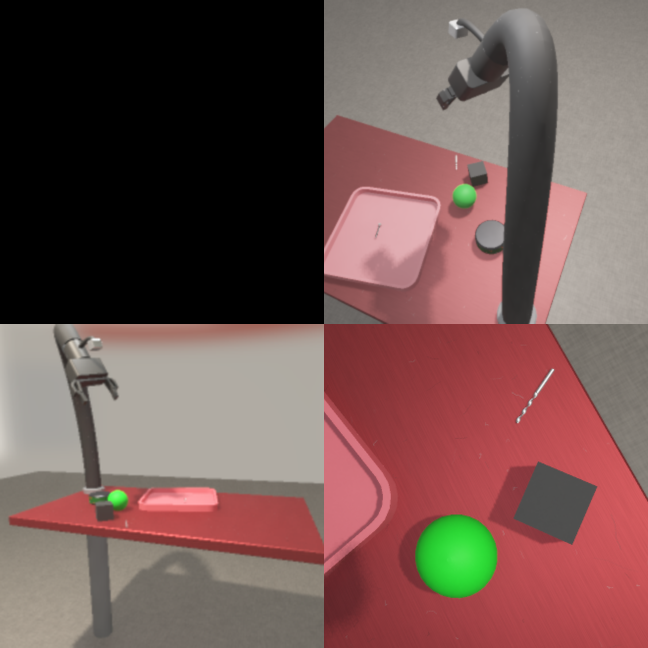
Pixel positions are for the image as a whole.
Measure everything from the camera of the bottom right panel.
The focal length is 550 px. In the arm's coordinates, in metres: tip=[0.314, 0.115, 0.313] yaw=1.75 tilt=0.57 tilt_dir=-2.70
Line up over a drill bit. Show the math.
Drill bit: pixel (536, 394)
Going straight down, the gripper lands at: (523, 531)
Gap right in the image ≈ 0.013 m
Gap up in the image ≈ 0.119 m
Image right, in the arm's axes = (cos(yaw), sin(yaw)) = (cos(1.75), sin(1.75)) = (-0.178, 0.984)
Image up, in the arm's axes = (-sin(yaw), cos(yaw)) = (-0.984, -0.178)
Move = gap right × image right + gap up × image up = 0.013 × (-0.178, 0.984) + 0.119 × (-0.984, -0.178) = (-0.119, -0.008) m
Goal = tip + move = (0.314, 0.115) + (-0.119, -0.008) = (0.195, 0.107) m
Length of the move = √((-0.119)² + (-0.008)²) = 0.119 m
Lined up already (within 0.02 m)? 0.119 ≥ 0.02, so no
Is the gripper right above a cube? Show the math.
Cube: pixel (555, 503)
Going straight down, the gripper lands at: (523, 531)
Gap right in the image ≈ 0.027 m
Gap up in the image ≈ 0.025 m
Image right, in the arm's axes = (cos(yaw), sin(yaw)) = (cos(1.75), sin(1.75)) = (-0.178, 0.984)
Image up, in the arm's axes = (-sin(yaw), cos(yaw)) = (-0.984, -0.178)
Move = gap right × image right + gap up × image up = 0.027 × (-0.178, 0.984) + 0.025 × (-0.984, -0.178) = (-0.029, 0.022) m
Goal = tip + move = (0.314, 0.115) + (-0.029, 0.022) = (0.285, 0.137) m
Length of the move = √((-0.029)² + 0.022²) = 0.036 m
Lined up (within 0.02 m)? 0.036 ≥ 0.02, so no
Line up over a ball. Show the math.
Ball: pixel (455, 556)
Going straight down, the gripper lands at: (523, 531)
Gap right in the image ≈ -0.047 m
Gap up in the image ≈ -0.016 m
Image right, in the arm's axes = (cos(yaw), sin(yaw)) = (cos(1.75), sin(1.75)) = (-0.178, 0.984)
Image up, in the arm's axes = (-sin(yaw), cos(yaw)) = (-0.984, -0.178)
Move = gap right × image right + gap up × image up = -0.047 × (-0.178, 0.984) + (-0.016) × (-0.984, -0.178) = (0.024, -0.043) m
Goal = tip + move = (0.314, 0.115) + (0.024, -0.043) = (0.338, 0.072) m
Length of the move = √(0.024² + (-0.043)²) = 0.049 m
Lined up already (within 0.02 m)? 0.049 ≥ 0.02, so no
